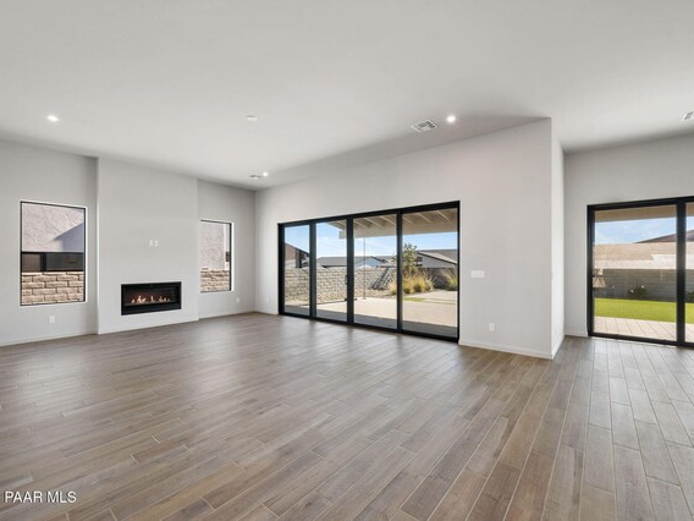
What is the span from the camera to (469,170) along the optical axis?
16.5 ft

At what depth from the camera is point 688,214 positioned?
16.1ft

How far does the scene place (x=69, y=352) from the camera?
15.3 ft

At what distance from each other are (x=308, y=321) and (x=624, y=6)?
6.45m

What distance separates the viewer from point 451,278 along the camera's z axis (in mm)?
5449

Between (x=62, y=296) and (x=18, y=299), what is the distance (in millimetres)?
555

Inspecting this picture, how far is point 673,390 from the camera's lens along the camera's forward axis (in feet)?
10.8

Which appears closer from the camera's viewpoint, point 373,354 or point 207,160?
point 373,354

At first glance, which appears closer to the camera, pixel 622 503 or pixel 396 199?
pixel 622 503

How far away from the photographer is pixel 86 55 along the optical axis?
2.95m

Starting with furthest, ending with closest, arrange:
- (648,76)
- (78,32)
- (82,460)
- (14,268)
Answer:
(14,268) > (648,76) > (78,32) > (82,460)

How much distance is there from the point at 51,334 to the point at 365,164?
20.7ft

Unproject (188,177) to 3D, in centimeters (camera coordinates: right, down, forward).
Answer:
(-348, -182, 711)

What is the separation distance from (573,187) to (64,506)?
284 inches

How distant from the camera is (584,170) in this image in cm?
557

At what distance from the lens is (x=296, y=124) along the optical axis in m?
4.44

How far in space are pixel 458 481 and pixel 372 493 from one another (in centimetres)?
54

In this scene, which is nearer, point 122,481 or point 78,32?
point 122,481

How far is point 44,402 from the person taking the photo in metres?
3.01

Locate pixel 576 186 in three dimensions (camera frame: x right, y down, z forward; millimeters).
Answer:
(3969, -1284, 5637)

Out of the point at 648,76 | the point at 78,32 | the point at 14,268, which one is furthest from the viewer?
the point at 14,268

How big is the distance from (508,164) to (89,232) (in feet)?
23.7

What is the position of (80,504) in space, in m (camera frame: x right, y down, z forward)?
(-1.44, 1.31, 1.74)
